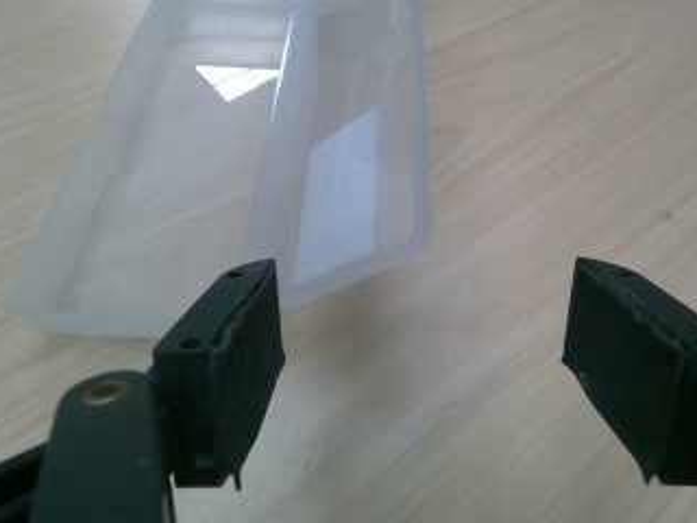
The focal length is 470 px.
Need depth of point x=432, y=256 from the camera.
183 mm.
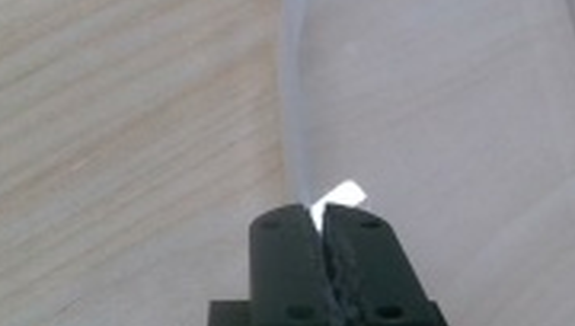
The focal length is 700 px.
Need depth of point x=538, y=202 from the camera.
140 mm.
